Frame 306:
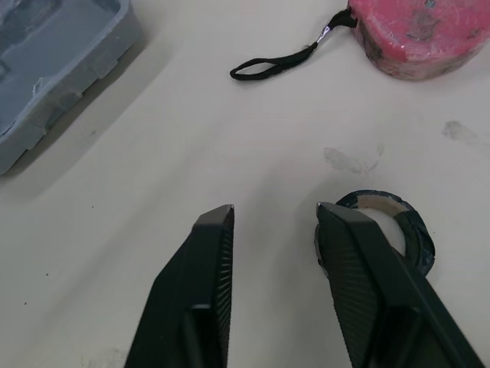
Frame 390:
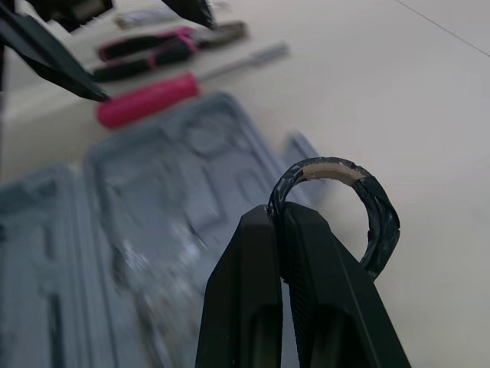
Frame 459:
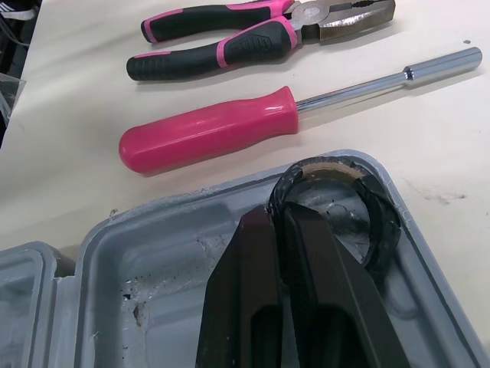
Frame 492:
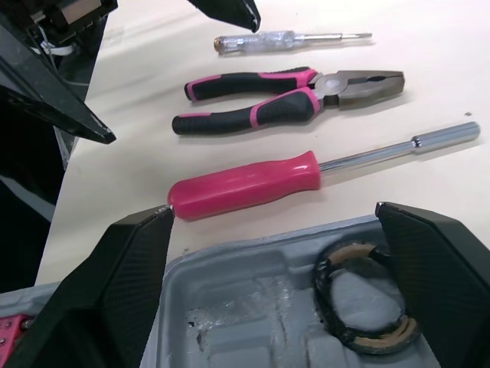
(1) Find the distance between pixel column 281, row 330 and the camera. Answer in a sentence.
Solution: Pixel column 281, row 330 is at a depth of 13.4 cm.
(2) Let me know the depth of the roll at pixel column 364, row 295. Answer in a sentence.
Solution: Seen from the camera, the roll at pixel column 364, row 295 lies at a depth of 13.1 cm.
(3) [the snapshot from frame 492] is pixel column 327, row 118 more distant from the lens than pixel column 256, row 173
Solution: Yes
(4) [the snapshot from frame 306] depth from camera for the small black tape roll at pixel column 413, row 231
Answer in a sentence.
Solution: From the lens, the small black tape roll at pixel column 413, row 231 is about 11.7 cm away.
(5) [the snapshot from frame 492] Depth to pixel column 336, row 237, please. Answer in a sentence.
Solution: Measured from the camera, pixel column 336, row 237 is 13.9 cm away.
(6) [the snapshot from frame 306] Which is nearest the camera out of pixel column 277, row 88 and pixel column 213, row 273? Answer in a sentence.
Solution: From the camera's viewpoint, the closer of pixel column 277, row 88 and pixel column 213, row 273 is pixel column 213, row 273.
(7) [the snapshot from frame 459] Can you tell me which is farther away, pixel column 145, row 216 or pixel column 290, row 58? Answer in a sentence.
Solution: Ranking pixel column 145, row 216 and pixel column 290, row 58 by depth, the farther comes out as pixel column 290, row 58.
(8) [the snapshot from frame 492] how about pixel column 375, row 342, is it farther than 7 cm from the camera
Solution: Yes
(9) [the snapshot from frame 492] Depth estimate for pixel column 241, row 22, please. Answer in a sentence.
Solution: The scene depth at pixel column 241, row 22 is 13.1 cm.
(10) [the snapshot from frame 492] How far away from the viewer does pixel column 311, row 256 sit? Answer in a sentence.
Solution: The distance between the camera and pixel column 311, row 256 comes out to 14.2 cm.
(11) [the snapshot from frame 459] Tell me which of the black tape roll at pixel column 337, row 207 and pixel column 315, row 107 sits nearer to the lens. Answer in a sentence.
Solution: When the black tape roll at pixel column 337, row 207 and pixel column 315, row 107 are compared by distance to the camera, the closer is the black tape roll at pixel column 337, row 207.
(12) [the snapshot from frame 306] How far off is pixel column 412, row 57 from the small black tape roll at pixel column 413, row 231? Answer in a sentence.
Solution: A string stretched from the small black tape roll at pixel column 413, row 231 to pixel column 412, row 57 would measure 7.9 cm.
